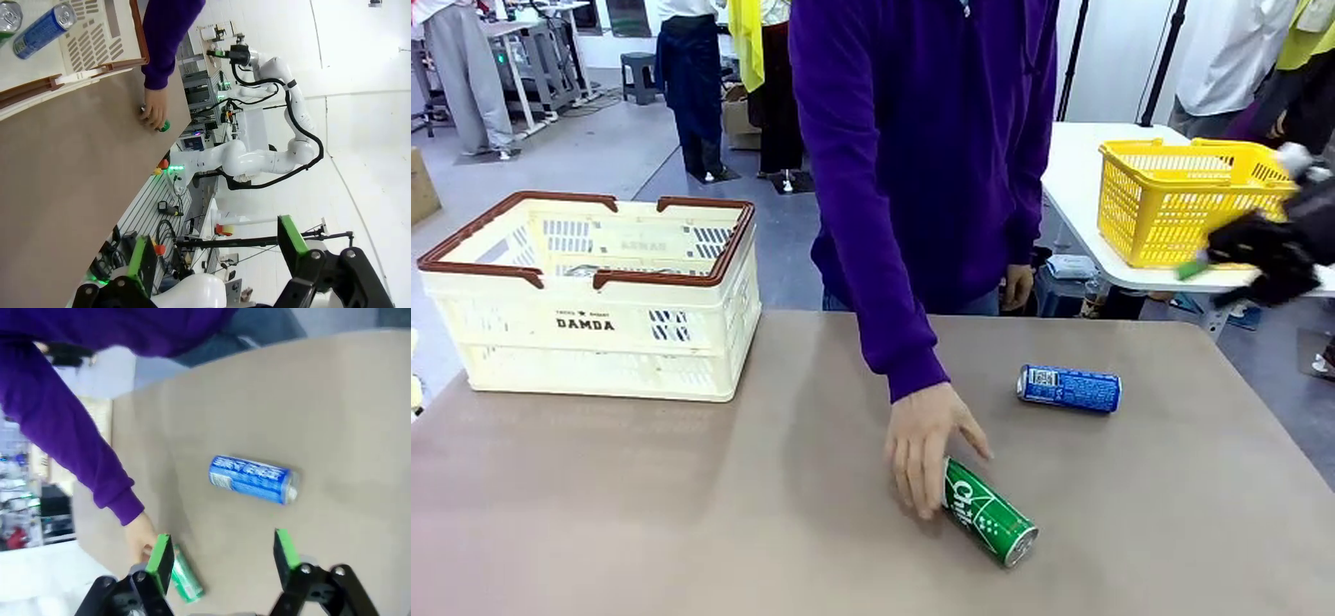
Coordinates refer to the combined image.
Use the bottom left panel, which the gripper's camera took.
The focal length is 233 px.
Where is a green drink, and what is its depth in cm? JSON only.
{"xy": [185, 581], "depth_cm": 41.7}
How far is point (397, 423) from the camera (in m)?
0.23
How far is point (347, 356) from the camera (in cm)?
25.7
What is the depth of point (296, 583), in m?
0.09
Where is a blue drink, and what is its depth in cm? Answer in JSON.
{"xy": [251, 478], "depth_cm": 31.3}
